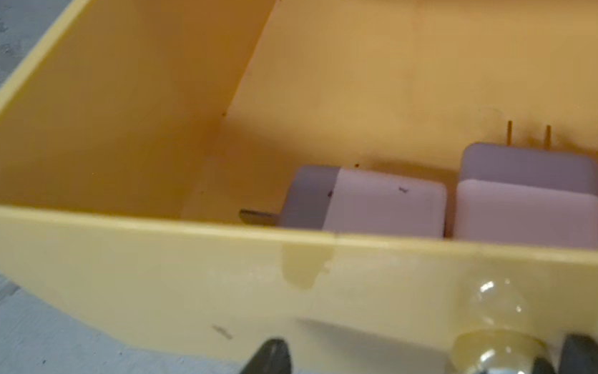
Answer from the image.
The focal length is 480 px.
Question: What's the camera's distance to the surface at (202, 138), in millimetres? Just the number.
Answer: 186

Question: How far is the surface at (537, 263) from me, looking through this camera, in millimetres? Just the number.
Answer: 72

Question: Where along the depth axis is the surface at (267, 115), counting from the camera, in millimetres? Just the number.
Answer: 193

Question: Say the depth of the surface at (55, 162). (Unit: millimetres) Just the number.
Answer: 132

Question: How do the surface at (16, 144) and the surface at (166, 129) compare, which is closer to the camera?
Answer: surface at (16, 144)

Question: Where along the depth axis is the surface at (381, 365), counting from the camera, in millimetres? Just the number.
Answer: 128

